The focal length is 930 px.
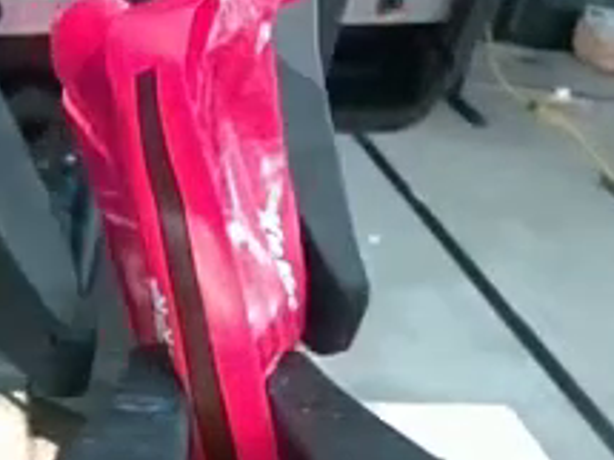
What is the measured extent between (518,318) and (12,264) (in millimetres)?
2914

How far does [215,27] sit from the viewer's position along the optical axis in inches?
3.96

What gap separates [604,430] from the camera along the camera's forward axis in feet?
8.116

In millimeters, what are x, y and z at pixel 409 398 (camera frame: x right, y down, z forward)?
(247, 424, 2407)

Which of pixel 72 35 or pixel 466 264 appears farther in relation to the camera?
pixel 466 264

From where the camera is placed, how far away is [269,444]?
90 millimetres

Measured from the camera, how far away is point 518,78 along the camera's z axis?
5129mm

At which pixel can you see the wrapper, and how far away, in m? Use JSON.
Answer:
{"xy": [195, 135], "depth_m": 0.094}

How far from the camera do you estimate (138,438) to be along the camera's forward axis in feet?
0.258

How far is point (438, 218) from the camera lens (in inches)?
138.52

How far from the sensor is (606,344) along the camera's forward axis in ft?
9.572

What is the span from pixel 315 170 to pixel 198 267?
0.106 feet

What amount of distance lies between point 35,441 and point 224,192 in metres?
0.645

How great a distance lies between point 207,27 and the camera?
100mm

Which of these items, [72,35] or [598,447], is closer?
[72,35]

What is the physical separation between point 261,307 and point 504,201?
3.783 m

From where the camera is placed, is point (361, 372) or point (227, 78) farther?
point (361, 372)

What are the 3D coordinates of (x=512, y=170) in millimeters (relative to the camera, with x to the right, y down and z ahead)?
(851, -255, 4170)
